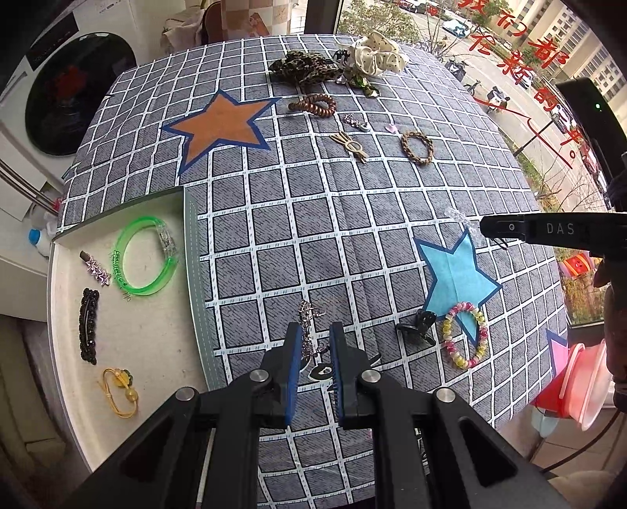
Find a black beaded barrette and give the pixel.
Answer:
[88, 333]

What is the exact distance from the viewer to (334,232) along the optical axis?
0.23m

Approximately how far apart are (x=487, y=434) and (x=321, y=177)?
246mm

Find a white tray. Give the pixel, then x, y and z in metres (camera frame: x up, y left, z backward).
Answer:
[156,333], at (-0.061, 0.146, -0.182)

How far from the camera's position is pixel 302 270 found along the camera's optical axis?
216 millimetres

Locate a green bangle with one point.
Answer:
(146, 257)

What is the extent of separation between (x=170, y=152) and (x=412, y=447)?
0.33 metres

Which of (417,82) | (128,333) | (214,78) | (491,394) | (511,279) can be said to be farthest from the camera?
(417,82)

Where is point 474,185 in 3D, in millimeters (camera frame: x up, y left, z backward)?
(116, -223, -272)

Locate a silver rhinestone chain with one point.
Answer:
(310, 313)

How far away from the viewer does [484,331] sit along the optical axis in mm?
217

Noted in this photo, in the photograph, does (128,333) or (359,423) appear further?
(128,333)

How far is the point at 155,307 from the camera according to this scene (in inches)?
7.36

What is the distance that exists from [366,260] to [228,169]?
0.568 feet

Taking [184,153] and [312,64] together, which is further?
[312,64]

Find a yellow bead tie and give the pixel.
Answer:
(119, 391)

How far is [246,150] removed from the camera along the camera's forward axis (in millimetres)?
241

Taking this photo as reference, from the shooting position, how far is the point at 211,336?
0.19 metres

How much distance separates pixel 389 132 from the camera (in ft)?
0.90

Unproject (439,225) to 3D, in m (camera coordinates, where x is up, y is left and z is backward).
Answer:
(0.048, -0.140, -0.246)

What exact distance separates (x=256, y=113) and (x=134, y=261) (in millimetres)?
229

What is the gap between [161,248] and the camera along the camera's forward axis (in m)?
0.20

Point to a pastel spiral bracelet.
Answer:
(466, 336)
